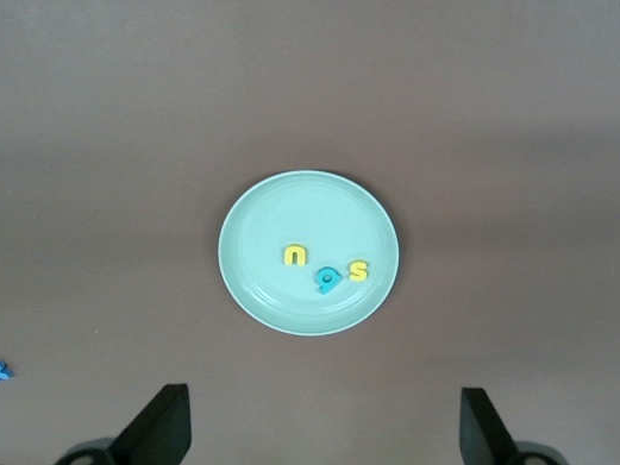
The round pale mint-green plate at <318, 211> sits 35.8 centimeters from the gripper's fingertips.
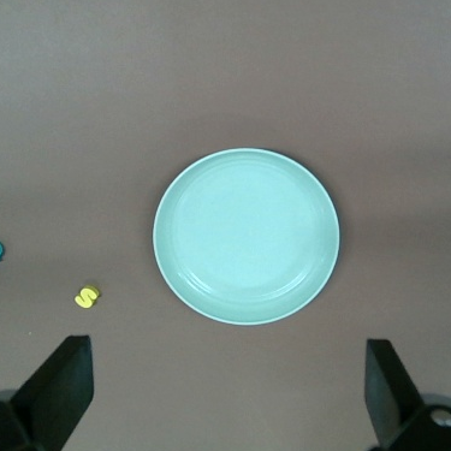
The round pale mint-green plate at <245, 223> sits 34.9 centimeters from the gripper's fingertips.
